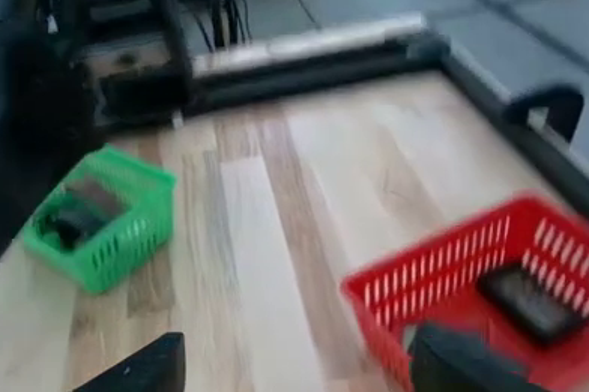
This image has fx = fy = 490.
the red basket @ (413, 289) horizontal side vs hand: right
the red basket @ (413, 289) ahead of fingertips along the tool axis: 20 centimetres
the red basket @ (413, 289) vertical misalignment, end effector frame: 7 centimetres down
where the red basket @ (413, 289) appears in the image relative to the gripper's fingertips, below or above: above
